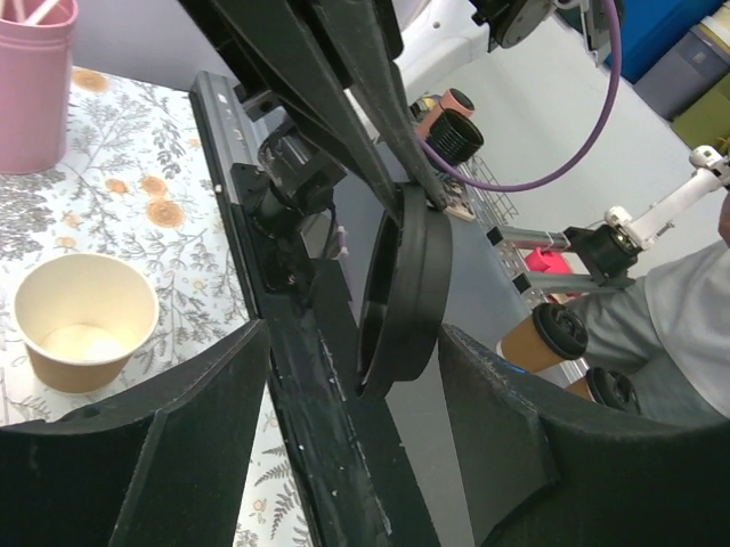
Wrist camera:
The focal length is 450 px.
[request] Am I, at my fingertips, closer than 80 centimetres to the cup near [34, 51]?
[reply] Yes.
